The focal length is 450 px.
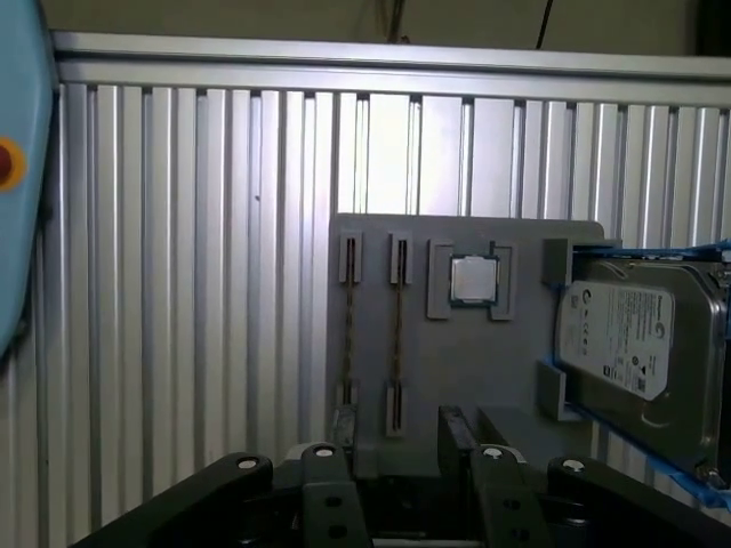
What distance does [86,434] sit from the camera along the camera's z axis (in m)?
0.34

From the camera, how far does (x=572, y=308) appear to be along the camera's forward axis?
0.31m

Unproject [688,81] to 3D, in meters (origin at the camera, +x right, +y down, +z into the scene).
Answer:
(0.245, -0.151, 0.340)

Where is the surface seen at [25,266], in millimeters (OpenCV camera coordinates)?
(-237, -9, 310)

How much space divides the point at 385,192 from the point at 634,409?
212mm

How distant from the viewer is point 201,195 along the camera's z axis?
336mm

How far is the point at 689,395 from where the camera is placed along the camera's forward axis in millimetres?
207

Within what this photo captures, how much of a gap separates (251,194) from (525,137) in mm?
210

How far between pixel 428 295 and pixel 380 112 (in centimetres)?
14.0

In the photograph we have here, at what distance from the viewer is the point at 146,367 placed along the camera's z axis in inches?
13.47

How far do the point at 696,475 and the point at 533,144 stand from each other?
0.23 metres

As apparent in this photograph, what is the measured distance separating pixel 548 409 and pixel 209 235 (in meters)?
0.28

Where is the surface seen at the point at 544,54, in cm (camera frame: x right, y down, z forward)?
(13.2, -16.8, 33.3)

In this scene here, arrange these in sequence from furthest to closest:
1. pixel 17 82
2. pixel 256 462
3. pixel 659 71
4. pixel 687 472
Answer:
pixel 659 71
pixel 17 82
pixel 687 472
pixel 256 462

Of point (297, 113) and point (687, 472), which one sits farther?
point (297, 113)

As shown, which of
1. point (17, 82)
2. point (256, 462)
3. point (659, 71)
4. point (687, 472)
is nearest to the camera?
point (256, 462)

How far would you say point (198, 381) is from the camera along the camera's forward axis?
0.34 meters

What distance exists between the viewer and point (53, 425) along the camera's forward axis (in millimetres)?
343

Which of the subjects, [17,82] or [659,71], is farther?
[659,71]

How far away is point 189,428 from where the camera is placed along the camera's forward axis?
0.34 m

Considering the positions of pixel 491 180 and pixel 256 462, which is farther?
pixel 491 180

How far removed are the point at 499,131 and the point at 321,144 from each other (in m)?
0.13

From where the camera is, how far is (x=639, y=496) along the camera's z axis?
0.308ft
